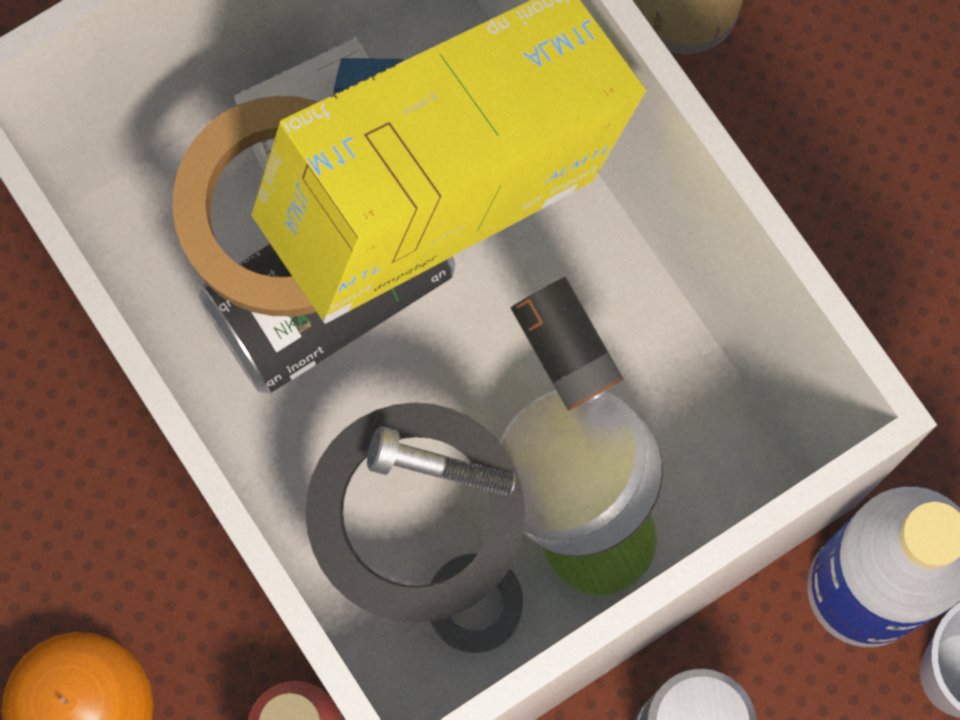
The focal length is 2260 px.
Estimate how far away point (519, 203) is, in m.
1.105
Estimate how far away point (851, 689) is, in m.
1.231
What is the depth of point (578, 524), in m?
1.144
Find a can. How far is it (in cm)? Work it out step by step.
Pixel: (583, 472)
Opposite edges: (570, 410), (607, 550)
Span in the image = √((607 - 570)² + (550 - 410)²) = 145 px
True span ≈ 7.5 cm
Distance = focal length × true span / span in the image = 2260 × 7.5 / 145 = 116.9 cm
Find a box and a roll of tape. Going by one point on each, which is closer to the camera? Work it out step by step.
Box: pixel (443, 151), depth ≈ 102.9 cm
Roll of tape: pixel (340, 549), depth ≈ 113.6 cm
Comparison: 102.9 < 113.6
Closer: box
